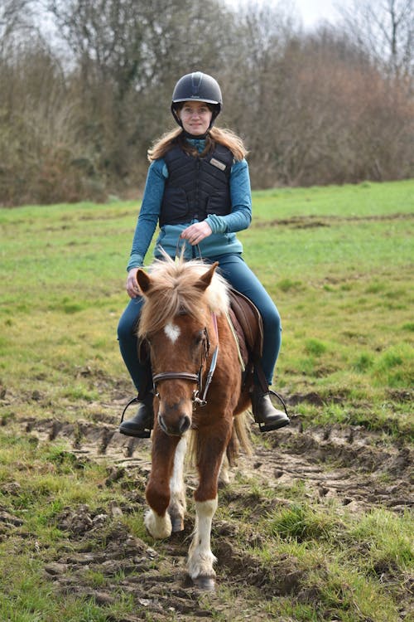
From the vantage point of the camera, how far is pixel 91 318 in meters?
23.4

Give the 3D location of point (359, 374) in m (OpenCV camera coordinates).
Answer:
(1.69, 0.70, 16.32)

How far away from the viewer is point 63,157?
64.7 m

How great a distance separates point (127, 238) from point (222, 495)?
30.6m

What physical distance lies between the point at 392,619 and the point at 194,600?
119 cm

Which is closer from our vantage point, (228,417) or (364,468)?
(228,417)

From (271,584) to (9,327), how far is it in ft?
48.1

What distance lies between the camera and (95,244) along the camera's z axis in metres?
39.0

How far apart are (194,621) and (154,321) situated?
1.58m

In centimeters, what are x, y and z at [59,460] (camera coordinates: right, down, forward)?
(-122, 123, 1216)

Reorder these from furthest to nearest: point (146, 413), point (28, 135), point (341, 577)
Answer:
point (28, 135), point (146, 413), point (341, 577)

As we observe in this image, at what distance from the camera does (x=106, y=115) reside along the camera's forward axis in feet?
248

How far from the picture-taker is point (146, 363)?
9.68 metres

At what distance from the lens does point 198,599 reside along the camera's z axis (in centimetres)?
783

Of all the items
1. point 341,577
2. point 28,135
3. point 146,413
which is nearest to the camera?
point 341,577

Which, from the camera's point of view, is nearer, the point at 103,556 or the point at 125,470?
the point at 103,556

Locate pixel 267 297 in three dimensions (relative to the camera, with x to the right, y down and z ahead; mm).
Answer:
(428, -97, 10527)

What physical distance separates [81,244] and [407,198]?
63.4 feet

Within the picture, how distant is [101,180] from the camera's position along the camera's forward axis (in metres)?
67.9

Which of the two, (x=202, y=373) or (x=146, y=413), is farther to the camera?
(x=146, y=413)

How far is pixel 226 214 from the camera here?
1031 centimetres

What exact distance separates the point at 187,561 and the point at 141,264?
221 centimetres

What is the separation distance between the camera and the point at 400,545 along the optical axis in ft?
27.9
